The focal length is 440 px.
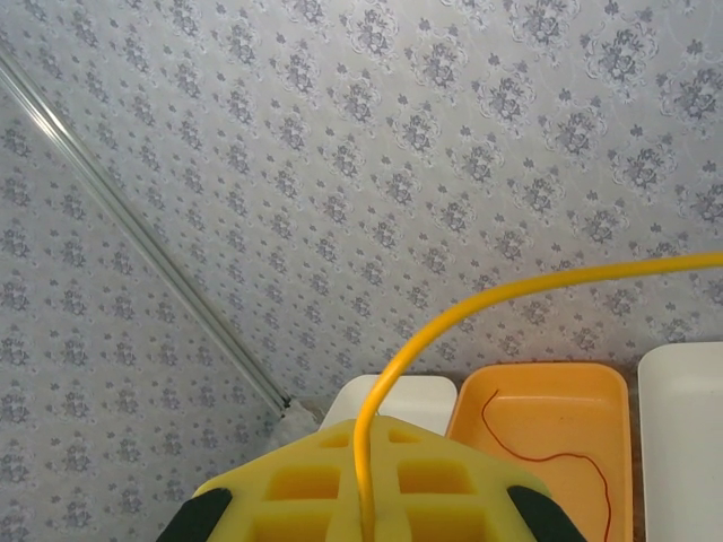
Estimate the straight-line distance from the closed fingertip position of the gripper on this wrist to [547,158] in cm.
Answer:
51.8

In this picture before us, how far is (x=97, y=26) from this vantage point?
63.4 centimetres

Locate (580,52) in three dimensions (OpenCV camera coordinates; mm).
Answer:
(224, -227, 451)

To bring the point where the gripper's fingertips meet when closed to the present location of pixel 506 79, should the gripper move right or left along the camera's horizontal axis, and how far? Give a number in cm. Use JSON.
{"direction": "right", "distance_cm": 16.0}

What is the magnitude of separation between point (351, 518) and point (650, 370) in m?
0.698

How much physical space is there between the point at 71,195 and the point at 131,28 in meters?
0.335

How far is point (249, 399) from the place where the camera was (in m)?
1.038

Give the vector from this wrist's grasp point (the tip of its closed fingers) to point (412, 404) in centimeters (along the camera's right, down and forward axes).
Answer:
(9.5, 22.0, 75.2)

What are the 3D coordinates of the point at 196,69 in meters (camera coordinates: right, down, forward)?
(-0.237, -0.287, 0.622)

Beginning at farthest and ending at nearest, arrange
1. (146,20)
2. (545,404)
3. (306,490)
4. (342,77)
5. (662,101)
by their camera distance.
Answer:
1. (545,404)
2. (146,20)
3. (342,77)
4. (662,101)
5. (306,490)

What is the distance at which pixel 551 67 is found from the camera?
1.538 feet

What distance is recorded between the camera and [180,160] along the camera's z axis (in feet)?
2.424

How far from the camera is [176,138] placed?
2.337ft

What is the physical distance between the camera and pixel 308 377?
1.017 meters

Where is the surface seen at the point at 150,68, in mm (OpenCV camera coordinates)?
(-314, -301, 647)

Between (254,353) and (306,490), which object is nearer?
(306,490)

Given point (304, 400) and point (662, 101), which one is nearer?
point (662, 101)

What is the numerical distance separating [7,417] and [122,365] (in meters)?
0.183

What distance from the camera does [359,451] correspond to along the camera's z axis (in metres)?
0.070

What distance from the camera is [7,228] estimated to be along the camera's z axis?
0.701m

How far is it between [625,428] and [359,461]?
62.1 cm

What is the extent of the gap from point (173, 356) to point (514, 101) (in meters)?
0.780

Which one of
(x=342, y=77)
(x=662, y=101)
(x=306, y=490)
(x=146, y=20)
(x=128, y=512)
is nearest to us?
(x=306, y=490)

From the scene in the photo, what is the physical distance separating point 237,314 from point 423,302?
431 millimetres

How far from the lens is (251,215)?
29.90 inches

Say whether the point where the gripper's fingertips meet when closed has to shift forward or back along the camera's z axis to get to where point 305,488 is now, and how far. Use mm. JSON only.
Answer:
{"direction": "back", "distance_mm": 20}

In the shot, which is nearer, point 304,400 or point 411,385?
point 411,385
